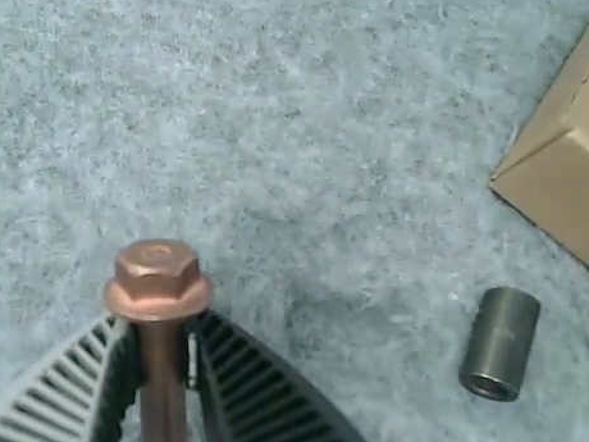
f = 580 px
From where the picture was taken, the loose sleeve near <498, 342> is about 7 inches away.
